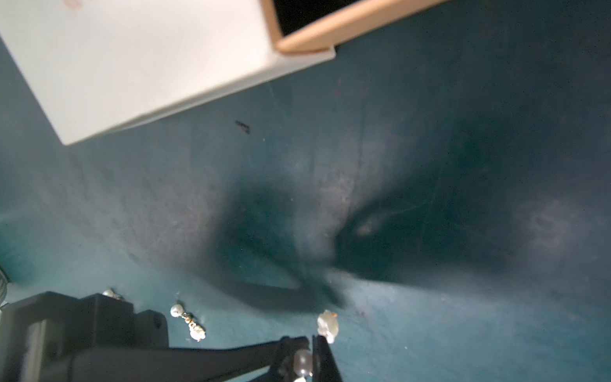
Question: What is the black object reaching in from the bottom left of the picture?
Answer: Part of the gripper

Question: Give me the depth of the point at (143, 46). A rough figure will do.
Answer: approx. 65mm

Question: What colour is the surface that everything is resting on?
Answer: Dark teal

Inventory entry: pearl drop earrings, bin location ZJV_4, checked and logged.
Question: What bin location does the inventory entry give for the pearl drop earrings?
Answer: The bin location given is ZJV_4.

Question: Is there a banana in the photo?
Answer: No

